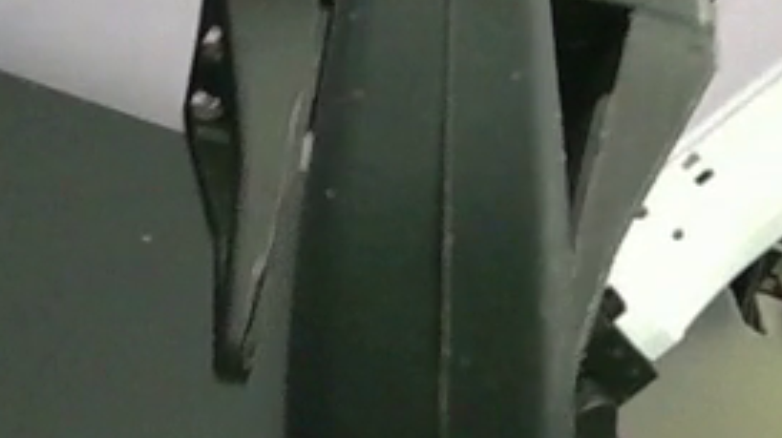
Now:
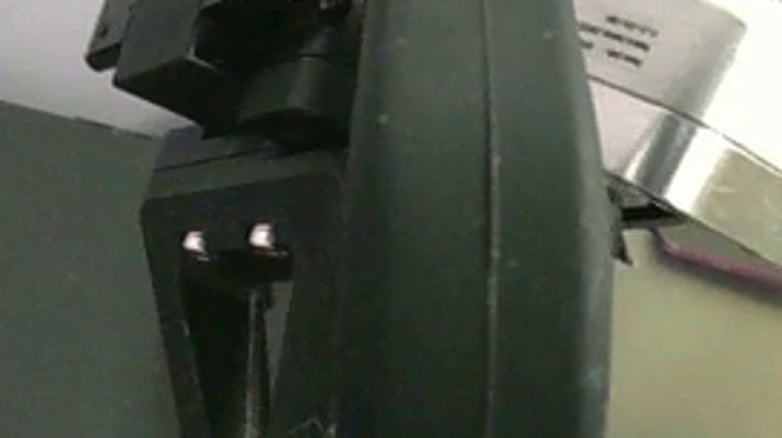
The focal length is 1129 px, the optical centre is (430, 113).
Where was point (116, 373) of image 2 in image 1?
[258, 387]
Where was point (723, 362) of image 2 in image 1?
out of view
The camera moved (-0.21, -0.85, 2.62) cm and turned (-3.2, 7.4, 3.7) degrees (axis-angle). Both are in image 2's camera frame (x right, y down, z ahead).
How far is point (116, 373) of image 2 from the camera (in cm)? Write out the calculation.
Match in image 1: (258, 387)
Lens distortion: small
Corrected for the turn = (258, 387) rotated by (3.2, -7.4, -3.7) degrees = (125, 343)
Disparity in y = 343 − 373 = -30 px
Pixels from centre = 343 − 113 = 230 px
Depth = (focal length × move down − pixels from centre × move ahead) / disparity = (1129 × (-0.85) − 230 × 2.62) / (-30) = (-959.65 − 602.6) / (-30) = -1562.25 / (-30) = 52.1 cm
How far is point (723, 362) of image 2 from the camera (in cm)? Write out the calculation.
Match in image 1: out of view, so can't triangulate
Depth ≈ 76.2 cm
